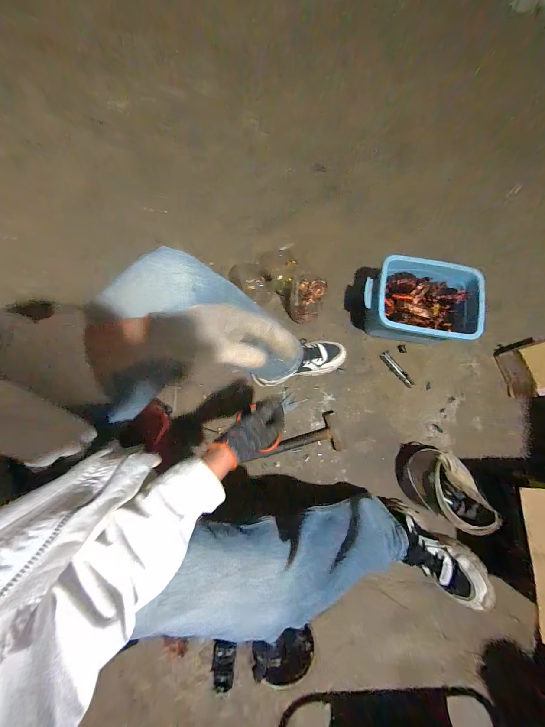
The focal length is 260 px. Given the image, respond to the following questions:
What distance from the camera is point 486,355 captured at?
788 mm

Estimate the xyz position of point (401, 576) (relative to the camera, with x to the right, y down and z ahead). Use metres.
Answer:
(0.332, 0.549, 0.672)

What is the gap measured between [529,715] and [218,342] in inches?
38.63

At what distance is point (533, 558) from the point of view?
50.1 cm

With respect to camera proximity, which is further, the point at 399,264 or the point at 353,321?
the point at 353,321

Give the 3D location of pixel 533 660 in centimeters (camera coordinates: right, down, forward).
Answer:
(56.8, 64.7, 56.9)

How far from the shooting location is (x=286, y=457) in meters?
0.73

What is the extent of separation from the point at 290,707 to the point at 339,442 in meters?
0.61

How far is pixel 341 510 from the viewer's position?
571 millimetres

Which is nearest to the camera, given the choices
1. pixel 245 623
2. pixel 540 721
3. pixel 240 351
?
pixel 240 351

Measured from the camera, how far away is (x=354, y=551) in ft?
1.58

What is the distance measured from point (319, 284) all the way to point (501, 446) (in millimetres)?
680

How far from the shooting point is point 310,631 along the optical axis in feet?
1.96

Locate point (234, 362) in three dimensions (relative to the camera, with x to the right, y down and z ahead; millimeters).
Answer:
(-40, -1, 276)

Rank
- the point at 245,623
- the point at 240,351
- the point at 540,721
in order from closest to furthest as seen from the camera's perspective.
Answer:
the point at 240,351, the point at 245,623, the point at 540,721

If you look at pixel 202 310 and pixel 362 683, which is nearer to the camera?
pixel 202 310

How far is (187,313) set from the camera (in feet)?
0.90

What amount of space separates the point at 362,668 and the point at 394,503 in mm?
377

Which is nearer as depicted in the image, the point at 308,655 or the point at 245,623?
the point at 245,623

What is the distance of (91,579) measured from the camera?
0.878ft

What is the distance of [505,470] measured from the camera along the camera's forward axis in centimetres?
70.8

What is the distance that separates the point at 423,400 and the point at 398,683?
66.5cm

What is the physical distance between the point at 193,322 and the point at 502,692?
1.00 metres
